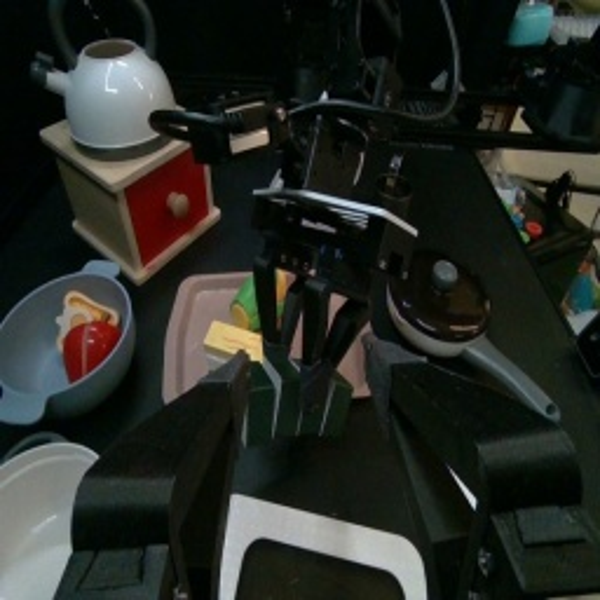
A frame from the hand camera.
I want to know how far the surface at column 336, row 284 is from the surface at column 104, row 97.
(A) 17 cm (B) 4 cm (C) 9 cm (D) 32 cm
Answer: D
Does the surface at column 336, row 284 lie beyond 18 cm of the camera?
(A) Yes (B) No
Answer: A
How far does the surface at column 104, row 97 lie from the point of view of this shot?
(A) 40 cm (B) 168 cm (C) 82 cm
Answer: A
